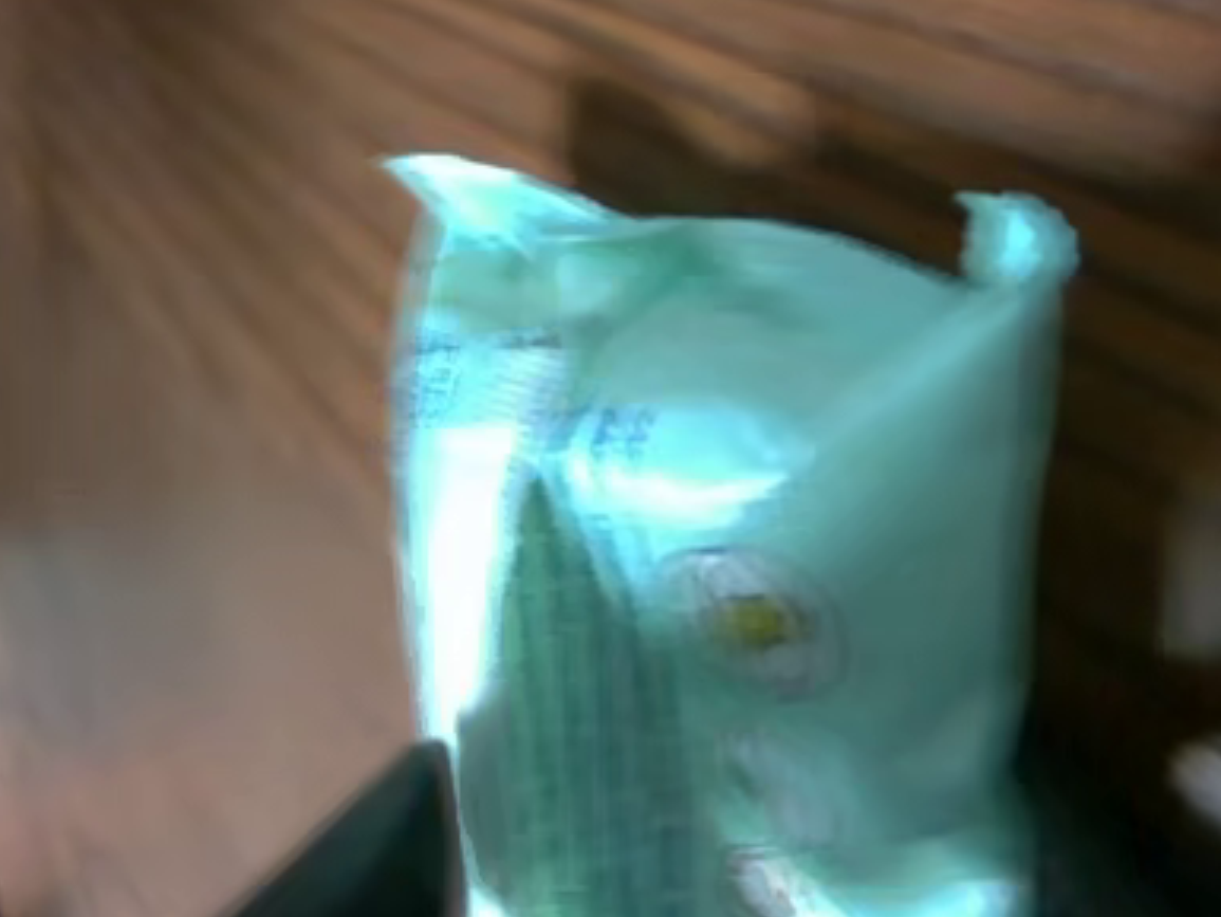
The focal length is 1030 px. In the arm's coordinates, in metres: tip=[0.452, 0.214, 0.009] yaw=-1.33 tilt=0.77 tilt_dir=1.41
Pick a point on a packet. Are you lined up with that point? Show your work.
Packet: at (746, 661)
Spot straight below the gripper: (702, 814)
Gap right in the image ≈ 0.012 m
Gap up in the image ≈ 0.021 m
Image right, in the arm's axes = (cos(yaw), sin(yaw)) = (cos(-1.33), sin(-1.33)) = (0.238, -0.971)
Image up, in the arm's axes = (-sin(yaw), cos(yaw)) = (0.971, 0.238)
Move = gap right * image right + gap up * image up = 0.012 * (0.238, -0.971) + 0.021 * (0.971, 0.238) = (0.023, -0.007) m
Goal = tip + move = (0.452, 0.214) + (0.023, -0.007) = (0.475, 0.207) m
Length of the move = sqrt(0.023^2 + (-0.007)^2) = 0.024 m
Lined up (within 0.02 m)? 0.024 >= 0.02, so no
